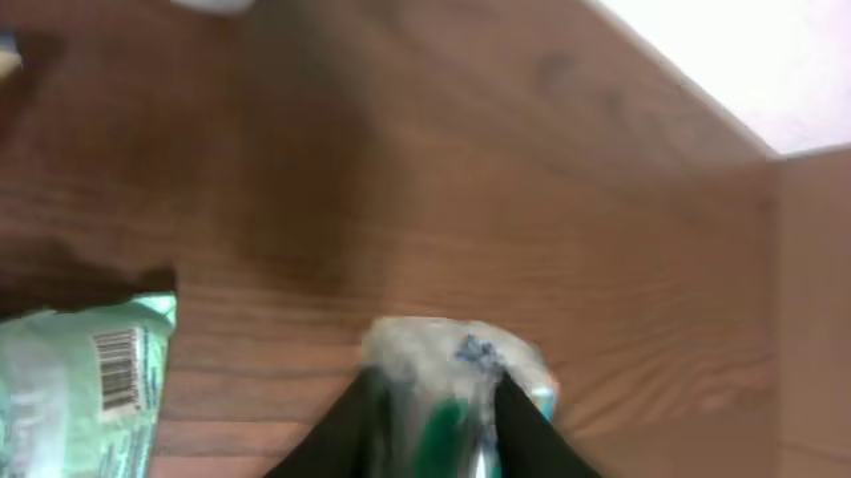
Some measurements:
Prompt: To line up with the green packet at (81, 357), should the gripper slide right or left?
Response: Left

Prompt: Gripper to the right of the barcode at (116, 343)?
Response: Yes

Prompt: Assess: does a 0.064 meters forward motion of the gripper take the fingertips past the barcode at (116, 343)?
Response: Yes

